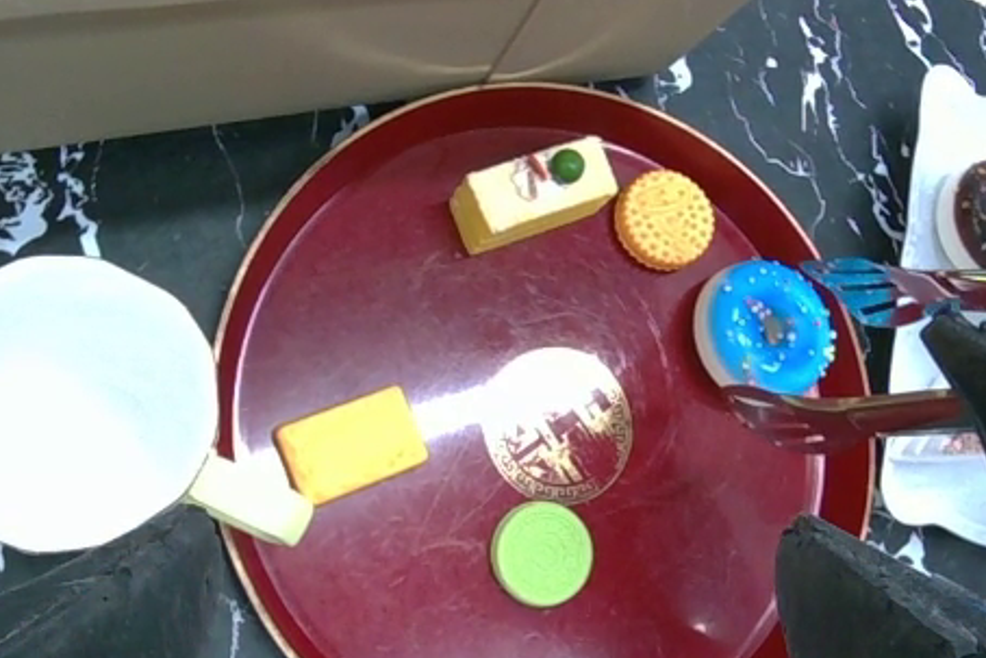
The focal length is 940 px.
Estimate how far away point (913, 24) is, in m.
0.524
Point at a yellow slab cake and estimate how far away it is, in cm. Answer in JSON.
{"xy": [535, 194], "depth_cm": 39.2}
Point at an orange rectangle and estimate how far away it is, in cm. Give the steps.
Position in the image: (350, 444)
Endpoints: (288, 470), (415, 421)
Span in the image = sqrt((415 - 288)^2 + (470 - 421)^2) = 136 px
Actual span: about 5.5 cm
Depth = focal length * actual span / span in the image = 940 * 5.5 / 136 = 38.0 cm
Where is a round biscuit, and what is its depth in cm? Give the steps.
Position in the image: (667, 220)
Endpoints: (627, 184), (701, 258)
Span in the image = sqrt((701 - 627)^2 + (258 - 184)^2) = 105 px
Actual span: about 4.9 cm
Depth = focal length * actual span / span in the image = 940 * 4.9 / 105 = 43.9 cm
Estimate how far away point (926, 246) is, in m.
0.483
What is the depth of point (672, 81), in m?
0.469
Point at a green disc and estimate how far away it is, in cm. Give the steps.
Position in the image: (544, 554)
Endpoints: (542, 502), (542, 606)
Span in the image = 606 - 502 = 104 px
Actual span: about 4.4 cm
Depth = focal length * actual span / span in the image = 940 * 4.4 / 104 = 39.8 cm
